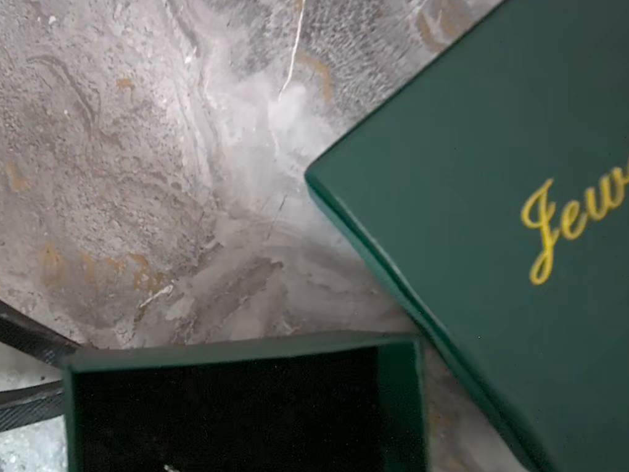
point (78, 242) distance from viewpoint (m): 0.147
point (39, 116) distance from viewpoint (m): 0.156
larger camera distance point (176, 332) or point (589, 395): point (176, 332)
camera depth of point (586, 183) (m): 0.103
distance between point (78, 242) and point (586, 183) (m): 0.151
distance point (589, 395) to point (39, 116) (m): 0.193
